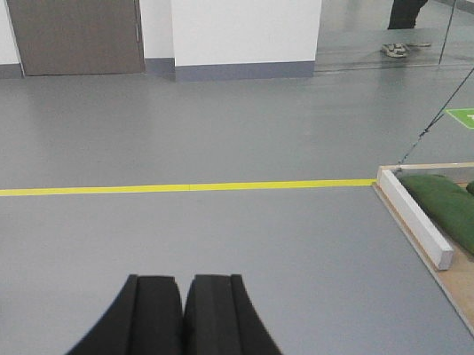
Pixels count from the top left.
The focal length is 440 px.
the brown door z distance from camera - 3.20 meters
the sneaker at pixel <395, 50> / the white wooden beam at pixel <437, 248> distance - 2.42 meters
